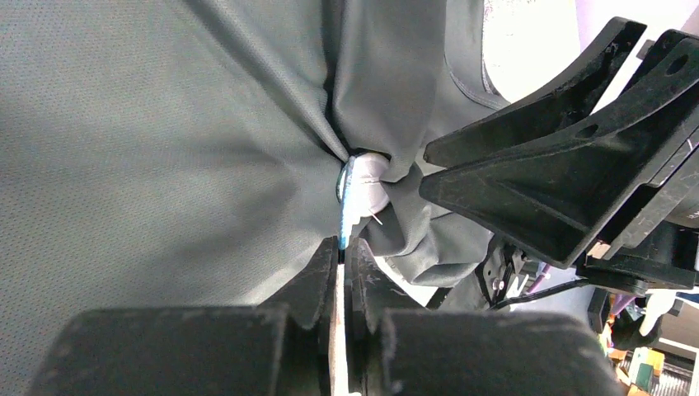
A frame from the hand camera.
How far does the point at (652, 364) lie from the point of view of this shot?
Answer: 131.5 in
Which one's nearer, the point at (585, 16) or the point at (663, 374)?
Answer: the point at (585, 16)
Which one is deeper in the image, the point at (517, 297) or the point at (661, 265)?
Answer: the point at (517, 297)
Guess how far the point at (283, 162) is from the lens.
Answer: 7.4 in
